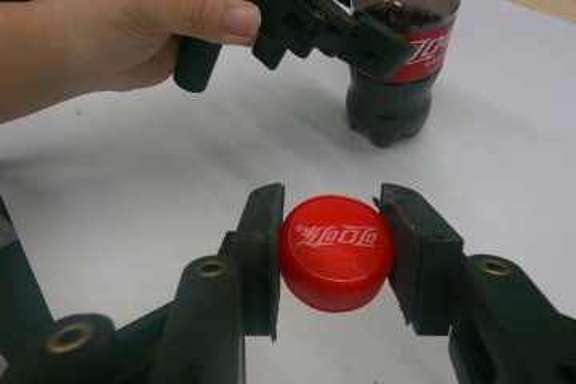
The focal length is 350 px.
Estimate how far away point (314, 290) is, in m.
0.080
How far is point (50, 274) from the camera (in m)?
0.230
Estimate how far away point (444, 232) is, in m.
0.075
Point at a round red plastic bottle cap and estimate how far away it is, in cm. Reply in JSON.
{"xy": [335, 253], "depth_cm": 8.3}
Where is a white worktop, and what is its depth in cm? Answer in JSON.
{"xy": [522, 144], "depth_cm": 25.8}
